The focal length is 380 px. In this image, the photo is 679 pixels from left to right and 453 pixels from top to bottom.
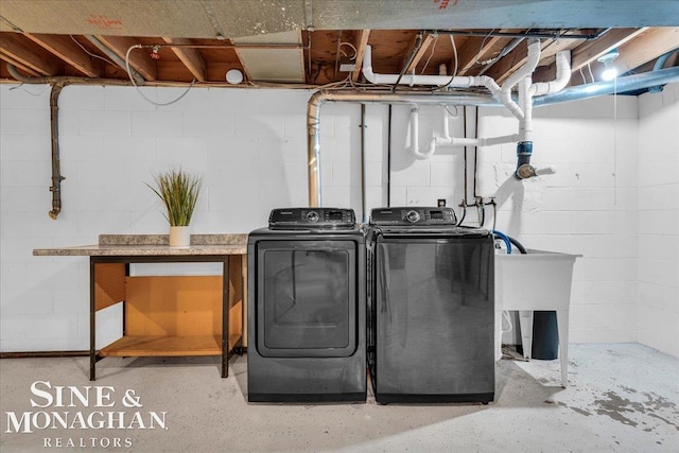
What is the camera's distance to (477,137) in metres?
3.38

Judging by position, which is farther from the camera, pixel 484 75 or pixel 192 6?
pixel 484 75

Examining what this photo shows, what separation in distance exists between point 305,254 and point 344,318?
450 mm

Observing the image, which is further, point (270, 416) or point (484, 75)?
point (484, 75)

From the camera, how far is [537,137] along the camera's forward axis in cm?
339

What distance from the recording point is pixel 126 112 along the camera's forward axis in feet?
10.5

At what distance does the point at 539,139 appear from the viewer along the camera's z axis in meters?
3.39

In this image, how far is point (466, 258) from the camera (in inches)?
87.6

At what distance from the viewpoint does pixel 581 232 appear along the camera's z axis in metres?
3.39

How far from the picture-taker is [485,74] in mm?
3467

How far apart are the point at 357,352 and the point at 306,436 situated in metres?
0.53

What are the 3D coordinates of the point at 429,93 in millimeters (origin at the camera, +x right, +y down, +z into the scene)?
(731, -1082, 3113)

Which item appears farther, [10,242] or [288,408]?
[10,242]

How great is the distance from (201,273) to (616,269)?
3.63 metres

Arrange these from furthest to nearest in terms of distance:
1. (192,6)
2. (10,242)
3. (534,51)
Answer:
(10,242)
(534,51)
(192,6)

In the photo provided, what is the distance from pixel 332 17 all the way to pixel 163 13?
719 mm

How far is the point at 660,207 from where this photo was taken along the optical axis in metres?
3.21

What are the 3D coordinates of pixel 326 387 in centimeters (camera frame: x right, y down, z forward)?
(-8, 95, 226)

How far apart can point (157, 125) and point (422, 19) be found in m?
2.46

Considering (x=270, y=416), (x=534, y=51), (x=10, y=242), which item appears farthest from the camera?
(x=10, y=242)

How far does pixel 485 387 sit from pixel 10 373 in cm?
323

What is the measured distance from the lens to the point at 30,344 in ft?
10.2

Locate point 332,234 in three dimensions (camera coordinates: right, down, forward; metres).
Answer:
(-0.04, 0.05, 2.27)
